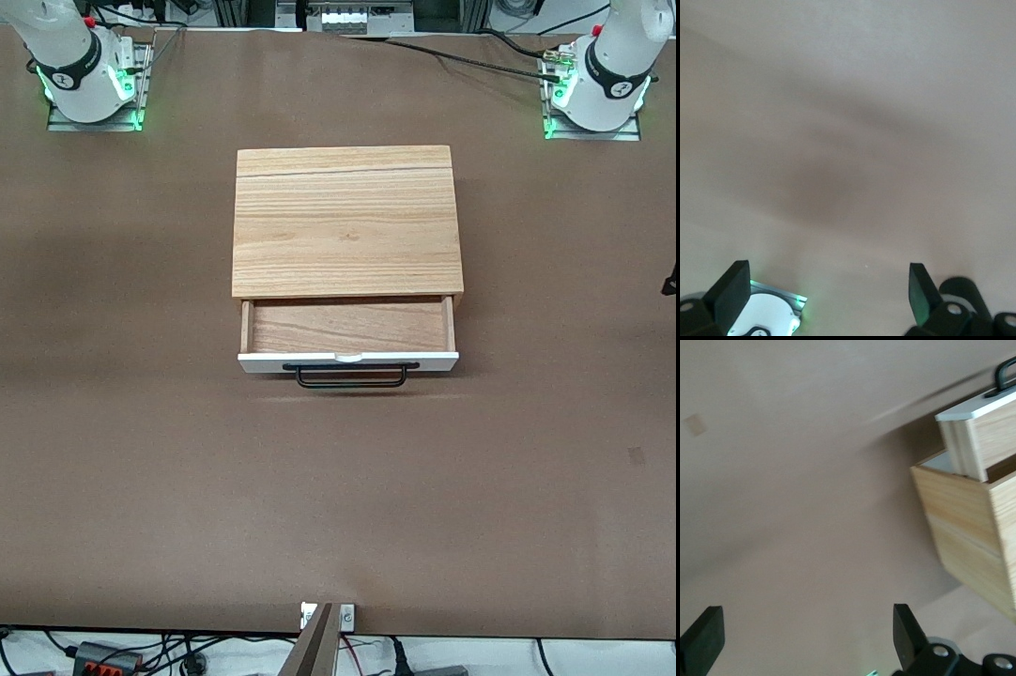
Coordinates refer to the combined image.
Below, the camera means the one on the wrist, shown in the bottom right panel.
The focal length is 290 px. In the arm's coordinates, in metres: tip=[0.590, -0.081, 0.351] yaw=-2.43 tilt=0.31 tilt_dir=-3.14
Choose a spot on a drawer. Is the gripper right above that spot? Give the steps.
Drawer: at (1002, 418)
Spot straight below the gripper: (773, 481)
Gap right in the image ≈ 0.314 m
Gap up in the image ≈ 0.100 m
Image right, in the arm's axes = (cos(yaw), sin(yaw)) = (cos(-2.43), sin(-2.43)) = (-0.757, -0.653)
Image up, in the arm's axes = (-sin(yaw), cos(yaw)) = (0.653, -0.757)
Move = gap right × image right + gap up × image up = 0.314 × (-0.757, -0.653) + 0.100 × (0.653, -0.757) = (-0.172, -0.281) m
Target = tip + move = (0.590, -0.081) + (-0.172, -0.281) = (0.418, -0.362) m
Length of the move = √((-0.172)² + (-0.281)²) = 0.329 m
Lined up (within 0.02 m)? 0.329 ≥ 0.02, so no
